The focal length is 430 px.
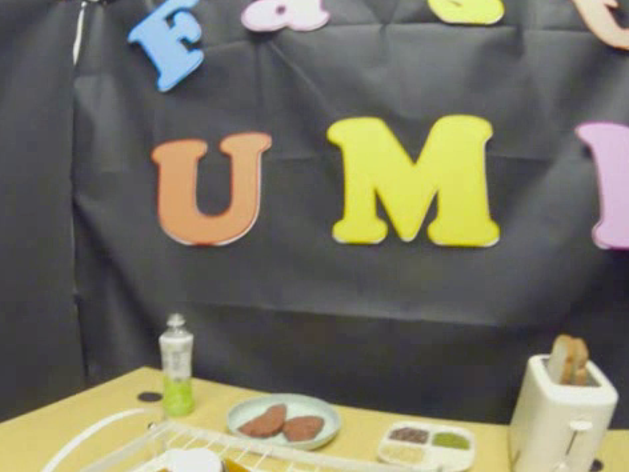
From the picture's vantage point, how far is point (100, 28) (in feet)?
3.650

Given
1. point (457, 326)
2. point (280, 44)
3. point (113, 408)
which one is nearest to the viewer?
point (113, 408)

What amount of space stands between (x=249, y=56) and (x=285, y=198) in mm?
434

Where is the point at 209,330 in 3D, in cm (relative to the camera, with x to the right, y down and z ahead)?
(-25.0, 26.0, 99.5)

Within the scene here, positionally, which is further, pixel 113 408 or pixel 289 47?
pixel 289 47

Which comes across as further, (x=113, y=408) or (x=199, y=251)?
(x=199, y=251)

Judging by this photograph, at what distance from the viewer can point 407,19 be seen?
90.5 centimetres

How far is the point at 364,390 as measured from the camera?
892 millimetres

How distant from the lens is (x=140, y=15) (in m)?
1.082

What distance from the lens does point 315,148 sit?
955 millimetres

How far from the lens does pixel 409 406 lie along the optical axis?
86.3 cm

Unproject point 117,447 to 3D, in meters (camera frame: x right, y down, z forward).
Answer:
(-0.300, 0.386, 0.553)

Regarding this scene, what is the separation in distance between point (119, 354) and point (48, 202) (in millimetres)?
515

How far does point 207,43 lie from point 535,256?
984mm

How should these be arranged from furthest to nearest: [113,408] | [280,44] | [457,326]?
1. [280,44]
2. [457,326]
3. [113,408]

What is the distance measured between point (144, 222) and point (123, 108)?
15.86 inches

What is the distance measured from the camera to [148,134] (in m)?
1.072

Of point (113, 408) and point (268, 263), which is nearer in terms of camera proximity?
point (113, 408)

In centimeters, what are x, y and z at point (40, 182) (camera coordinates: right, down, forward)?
(-68.0, -18.6, 93.3)

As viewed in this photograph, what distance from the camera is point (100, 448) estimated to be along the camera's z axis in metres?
0.537

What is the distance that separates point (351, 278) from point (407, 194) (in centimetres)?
24.0

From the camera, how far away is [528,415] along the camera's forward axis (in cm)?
56.3

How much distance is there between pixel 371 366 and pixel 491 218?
1.465 feet
